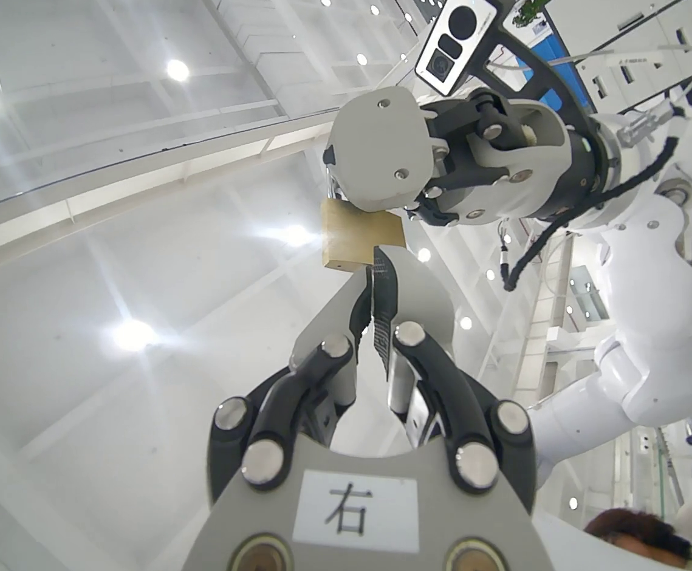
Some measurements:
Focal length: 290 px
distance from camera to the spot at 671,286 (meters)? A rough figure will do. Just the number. 0.25
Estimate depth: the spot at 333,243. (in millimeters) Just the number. 155
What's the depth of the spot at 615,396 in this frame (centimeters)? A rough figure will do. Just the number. 35
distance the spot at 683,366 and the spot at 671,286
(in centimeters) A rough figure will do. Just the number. 12
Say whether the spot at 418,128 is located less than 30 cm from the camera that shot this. yes
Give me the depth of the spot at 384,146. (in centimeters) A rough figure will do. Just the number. 13
